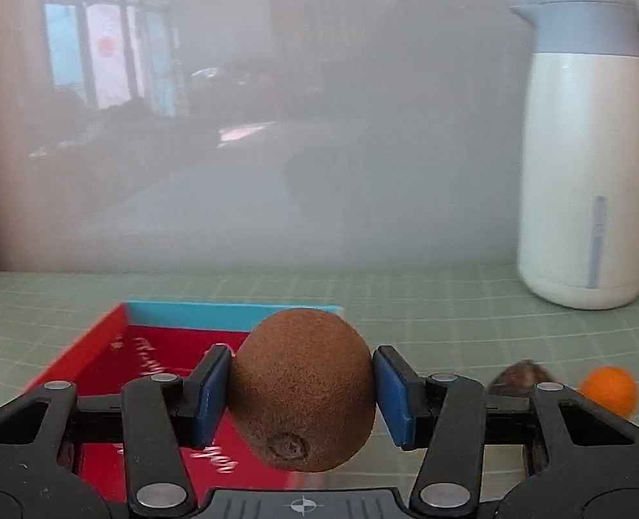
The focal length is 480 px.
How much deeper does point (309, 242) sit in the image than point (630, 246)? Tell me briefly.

186 millimeters behind.

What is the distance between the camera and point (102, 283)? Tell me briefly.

Estimated at 512 millimeters.

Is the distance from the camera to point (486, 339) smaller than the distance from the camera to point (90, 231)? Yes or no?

yes

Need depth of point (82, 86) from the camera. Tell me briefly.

497 millimeters or so.

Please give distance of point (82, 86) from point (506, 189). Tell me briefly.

Estimated: 489 millimeters.

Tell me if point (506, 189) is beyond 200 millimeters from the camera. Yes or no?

yes

